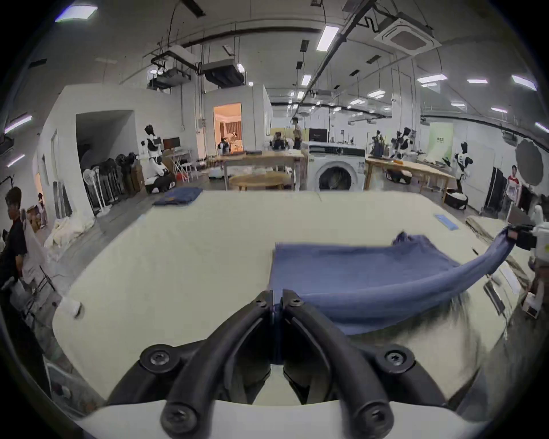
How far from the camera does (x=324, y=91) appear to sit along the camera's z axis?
641.2 centimetres

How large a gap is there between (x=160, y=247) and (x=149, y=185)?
11.217 feet

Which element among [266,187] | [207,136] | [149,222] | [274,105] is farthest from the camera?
[274,105]

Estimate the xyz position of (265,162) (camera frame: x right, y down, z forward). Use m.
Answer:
(-0.095, -0.579, 1.566)

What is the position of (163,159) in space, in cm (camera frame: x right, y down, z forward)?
(-302.3, -163.7, 358.6)

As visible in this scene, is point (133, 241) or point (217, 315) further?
point (133, 241)

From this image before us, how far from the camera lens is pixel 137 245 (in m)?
0.493

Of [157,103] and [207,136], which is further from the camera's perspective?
[207,136]

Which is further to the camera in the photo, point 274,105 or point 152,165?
point 274,105

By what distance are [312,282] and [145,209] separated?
3089 mm

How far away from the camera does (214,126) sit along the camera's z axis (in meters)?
5.482

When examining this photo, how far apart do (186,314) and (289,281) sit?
0.266 meters

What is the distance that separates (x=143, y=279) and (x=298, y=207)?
71.0 centimetres

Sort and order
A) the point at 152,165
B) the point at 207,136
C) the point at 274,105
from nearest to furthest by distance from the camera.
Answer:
the point at 152,165 < the point at 207,136 < the point at 274,105

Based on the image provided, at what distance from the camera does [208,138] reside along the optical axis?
18.562ft

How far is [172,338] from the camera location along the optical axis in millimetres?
238

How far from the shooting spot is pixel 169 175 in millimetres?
3109

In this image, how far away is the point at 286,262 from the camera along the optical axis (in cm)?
45.2

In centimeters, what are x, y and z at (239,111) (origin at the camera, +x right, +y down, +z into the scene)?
(-138.0, -427.3, 544.2)

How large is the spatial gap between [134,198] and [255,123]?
4.863 m

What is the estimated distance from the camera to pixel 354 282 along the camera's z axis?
15.04 inches

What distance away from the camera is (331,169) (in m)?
1.493

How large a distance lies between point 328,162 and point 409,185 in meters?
3.855
